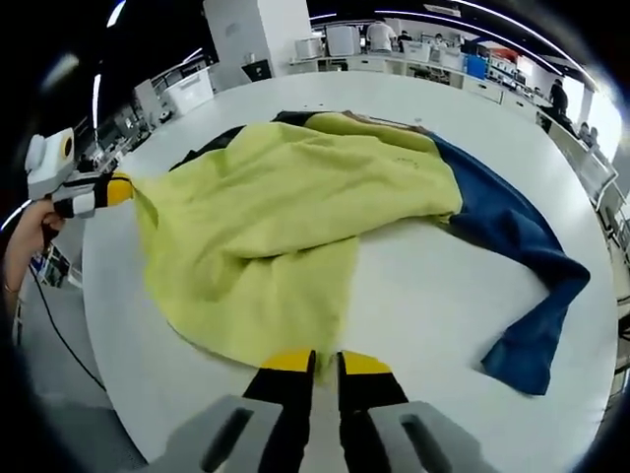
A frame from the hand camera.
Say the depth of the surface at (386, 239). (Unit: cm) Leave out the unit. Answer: 16
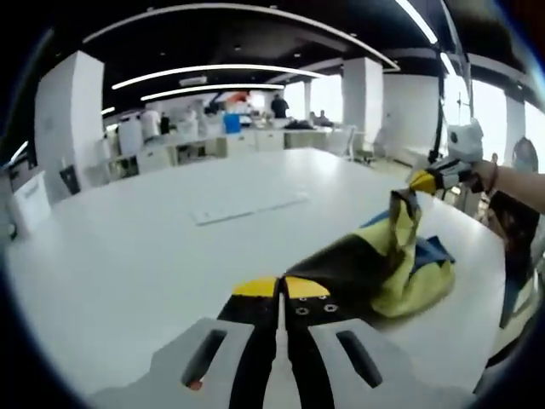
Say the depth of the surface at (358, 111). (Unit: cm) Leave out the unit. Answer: 368
